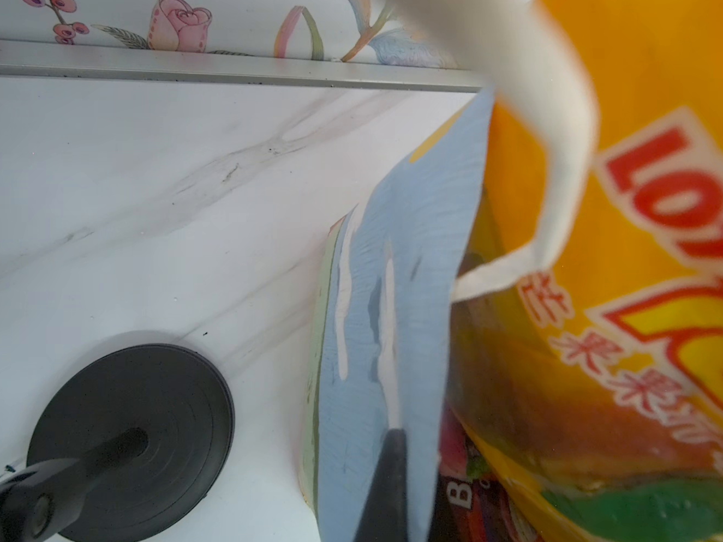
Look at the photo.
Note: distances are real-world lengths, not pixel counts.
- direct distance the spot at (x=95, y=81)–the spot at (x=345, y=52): 224mm
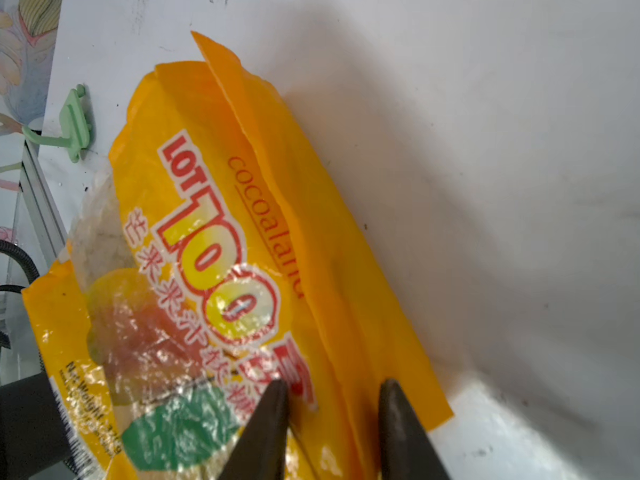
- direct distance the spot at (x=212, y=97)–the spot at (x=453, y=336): 104mm
